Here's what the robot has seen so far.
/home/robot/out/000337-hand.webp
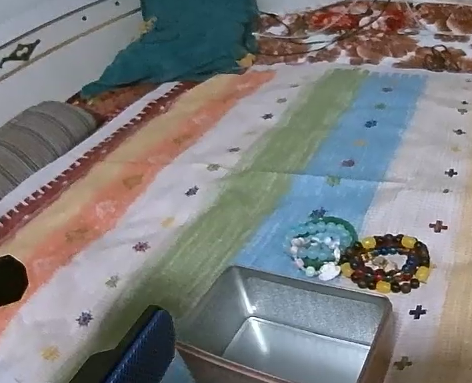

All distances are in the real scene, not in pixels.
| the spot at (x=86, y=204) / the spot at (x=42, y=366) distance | 0.305 meters |
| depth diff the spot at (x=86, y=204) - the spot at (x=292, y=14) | -0.522 meters |
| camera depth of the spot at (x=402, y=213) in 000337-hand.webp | 0.431 meters |
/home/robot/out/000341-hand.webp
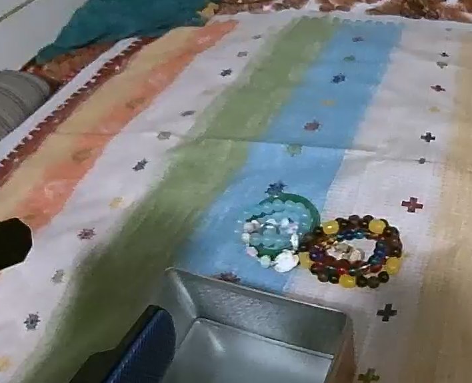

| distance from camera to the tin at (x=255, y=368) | 0.287 meters |
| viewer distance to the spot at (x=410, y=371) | 0.250 meters |
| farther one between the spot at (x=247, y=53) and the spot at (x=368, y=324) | the spot at (x=247, y=53) |
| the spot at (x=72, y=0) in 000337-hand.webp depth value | 1.136 meters |
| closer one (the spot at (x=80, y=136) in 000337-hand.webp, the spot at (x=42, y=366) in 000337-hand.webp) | the spot at (x=42, y=366) in 000337-hand.webp |
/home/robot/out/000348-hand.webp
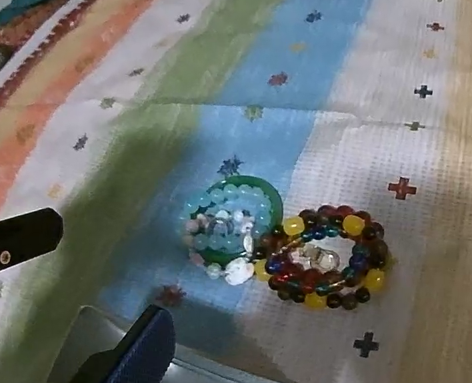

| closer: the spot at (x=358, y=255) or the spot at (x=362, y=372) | the spot at (x=362, y=372) |
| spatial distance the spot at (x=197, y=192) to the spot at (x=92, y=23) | 0.474 meters |
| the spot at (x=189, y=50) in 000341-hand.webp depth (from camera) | 0.766 meters |
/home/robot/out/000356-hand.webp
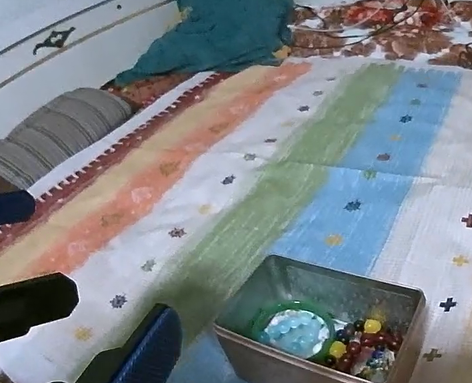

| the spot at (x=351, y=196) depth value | 0.493 meters |
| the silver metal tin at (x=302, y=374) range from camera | 0.259 meters |
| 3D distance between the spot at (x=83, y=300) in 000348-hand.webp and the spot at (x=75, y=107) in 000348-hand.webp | 0.266 meters |
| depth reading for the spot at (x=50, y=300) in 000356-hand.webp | 0.139 meters |
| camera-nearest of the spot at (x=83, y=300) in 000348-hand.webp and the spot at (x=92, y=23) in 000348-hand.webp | the spot at (x=83, y=300) in 000348-hand.webp |
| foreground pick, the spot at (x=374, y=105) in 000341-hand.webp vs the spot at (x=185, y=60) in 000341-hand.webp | the spot at (x=374, y=105) in 000341-hand.webp |
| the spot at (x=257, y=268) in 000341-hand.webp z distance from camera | 0.363 meters |
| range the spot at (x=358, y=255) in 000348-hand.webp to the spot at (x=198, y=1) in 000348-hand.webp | 0.465 meters |
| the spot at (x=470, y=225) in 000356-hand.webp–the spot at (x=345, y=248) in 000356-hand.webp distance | 0.140 meters |
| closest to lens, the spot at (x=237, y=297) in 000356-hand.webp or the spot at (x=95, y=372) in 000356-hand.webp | the spot at (x=95, y=372) in 000356-hand.webp |
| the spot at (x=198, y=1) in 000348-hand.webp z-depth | 0.557 meters |
